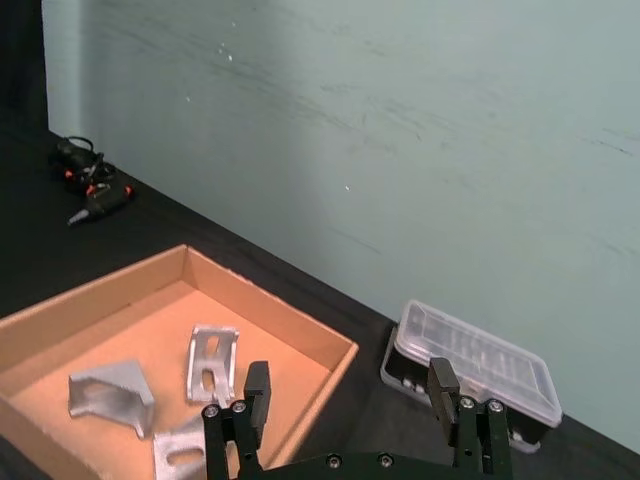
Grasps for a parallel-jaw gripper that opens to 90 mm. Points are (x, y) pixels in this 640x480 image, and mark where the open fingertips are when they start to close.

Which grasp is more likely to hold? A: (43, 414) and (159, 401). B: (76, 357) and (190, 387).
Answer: A

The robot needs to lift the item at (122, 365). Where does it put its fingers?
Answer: [[50, 391], [178, 420]]

